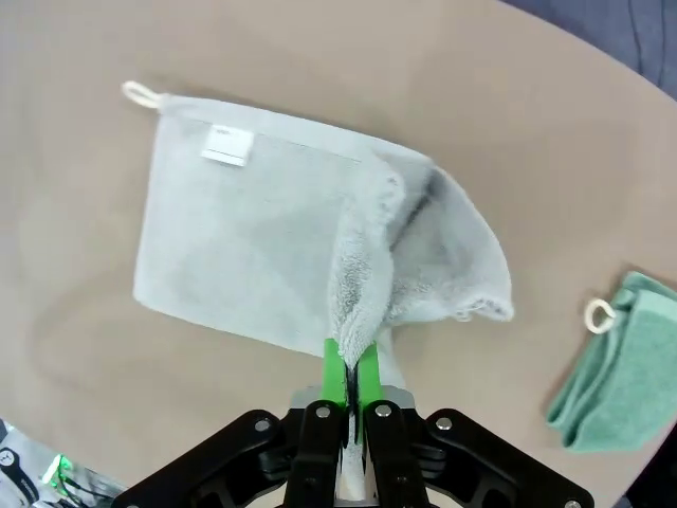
**Question:** the depth at the spot at pixel (109, 331)? Answer in a sentence.
**Answer:** The spot at pixel (109, 331) lies at roughly 31.3 centimetres from the camera.

**Question:** camera to the spot at pixel (418, 28) distance pls
Answer in a sentence.
**Answer:** Along the camera's viewing axis, the spot at pixel (418, 28) is 23.3 centimetres out.

**Question:** From this vantage point, how far off is the spot at pixel (637, 321)? Answer in a sentence.
**Answer:** The spot at pixel (637, 321) is at a depth of 26.7 centimetres.

**Question:** Which sits further from the lens, the spot at pixel (89, 71) or the spot at pixel (392, 469)? Answer in a sentence.
**Answer:** Comparing the spot at pixel (89, 71) and the spot at pixel (392, 469), the more distant object is the spot at pixel (89, 71).

**Question:** How far does the spot at pixel (418, 28) sit from the spot at pixel (109, 331)? Answer in a sentence.
**Answer:** As the crow flies, the spot at pixel (109, 331) to the spot at pixel (418, 28) is 36.5 centimetres.

**Question:** depth of the spot at pixel (182, 383)
Answer in a sentence.
**Answer:** The distance between the lens and the spot at pixel (182, 383) is 32.5 centimetres.

**Question:** The spot at pixel (628, 378): less than 70 centimetres from camera? Reply YES or NO.
**Answer:** YES.

